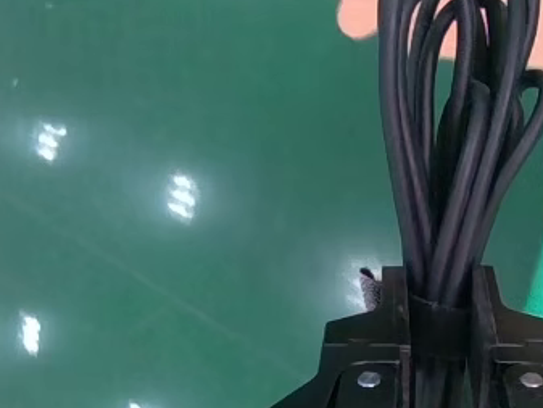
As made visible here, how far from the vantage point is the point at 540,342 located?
0.125 metres

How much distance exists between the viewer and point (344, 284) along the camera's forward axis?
0.644 m

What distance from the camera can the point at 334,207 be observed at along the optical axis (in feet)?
2.132

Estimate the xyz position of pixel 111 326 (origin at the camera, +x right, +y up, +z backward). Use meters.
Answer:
(-0.194, -0.154, -0.908)

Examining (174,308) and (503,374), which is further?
(174,308)

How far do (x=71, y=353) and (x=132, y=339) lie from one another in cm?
14.3

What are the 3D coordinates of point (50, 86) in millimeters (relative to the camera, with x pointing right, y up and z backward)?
(-274, 146, -977)

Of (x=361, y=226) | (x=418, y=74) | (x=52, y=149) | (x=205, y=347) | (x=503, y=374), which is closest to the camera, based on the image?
(x=503, y=374)

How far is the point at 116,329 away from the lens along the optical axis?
901mm

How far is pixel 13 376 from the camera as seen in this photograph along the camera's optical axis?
109.4cm

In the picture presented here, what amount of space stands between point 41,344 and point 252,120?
1.683 feet

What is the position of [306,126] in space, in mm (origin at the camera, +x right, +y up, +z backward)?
(35, 71, -671)

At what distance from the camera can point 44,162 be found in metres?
0.996

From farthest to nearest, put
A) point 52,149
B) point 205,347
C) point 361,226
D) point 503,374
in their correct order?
point 52,149
point 205,347
point 361,226
point 503,374

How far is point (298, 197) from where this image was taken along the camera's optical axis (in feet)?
2.231

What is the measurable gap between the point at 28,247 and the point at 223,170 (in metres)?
0.414

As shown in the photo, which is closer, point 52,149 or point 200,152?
point 200,152

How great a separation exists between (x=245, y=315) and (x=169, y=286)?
0.123 meters

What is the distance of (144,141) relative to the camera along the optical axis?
2.771ft

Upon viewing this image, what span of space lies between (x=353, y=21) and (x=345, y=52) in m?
0.062

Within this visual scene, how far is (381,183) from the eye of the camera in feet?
2.007

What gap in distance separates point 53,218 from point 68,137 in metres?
0.112

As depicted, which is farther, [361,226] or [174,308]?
[174,308]
